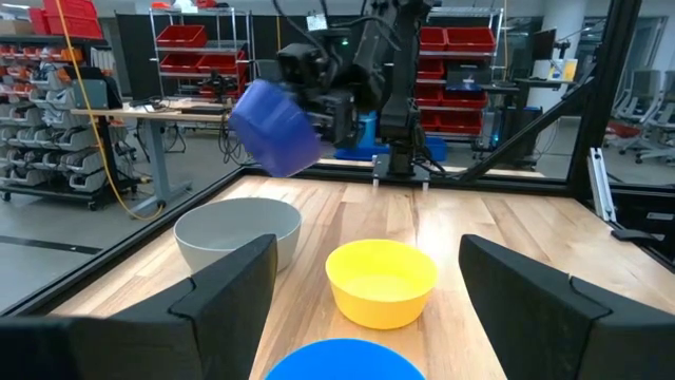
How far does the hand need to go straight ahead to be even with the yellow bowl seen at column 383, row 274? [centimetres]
approx. 26.1 centimetres
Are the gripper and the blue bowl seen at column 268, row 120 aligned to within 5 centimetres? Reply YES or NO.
NO
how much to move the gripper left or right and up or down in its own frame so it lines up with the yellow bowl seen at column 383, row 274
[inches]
right: 1.6 inches, down: 7.1 inches
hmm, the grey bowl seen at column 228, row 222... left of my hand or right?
left
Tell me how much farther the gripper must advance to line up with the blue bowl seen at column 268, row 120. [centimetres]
approx. 25.4 centimetres
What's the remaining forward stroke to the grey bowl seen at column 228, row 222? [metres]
approx. 0.348 metres
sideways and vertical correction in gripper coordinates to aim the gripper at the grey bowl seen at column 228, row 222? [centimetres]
left: 17.2 centimetres, down: 15.1 centimetres
